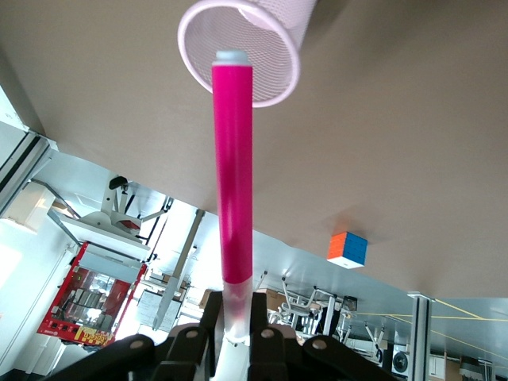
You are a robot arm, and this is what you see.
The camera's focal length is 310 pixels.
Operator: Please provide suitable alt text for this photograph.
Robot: A pink marker held in a black robotic gripper.
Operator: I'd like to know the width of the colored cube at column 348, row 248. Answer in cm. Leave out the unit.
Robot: 8.2
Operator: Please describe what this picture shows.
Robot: A black gripper holds a pink marker upright near a pale mesh cup and a small multicoloured cube, with a cluttered room in the background.
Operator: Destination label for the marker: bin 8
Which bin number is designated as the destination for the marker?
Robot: The designated destination is bin 8.
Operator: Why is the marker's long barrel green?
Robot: It is pink, not green.
